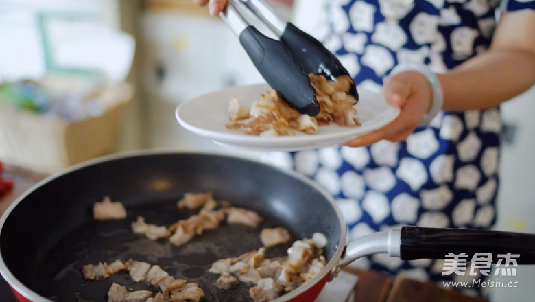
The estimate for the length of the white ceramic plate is 18.1 cm.
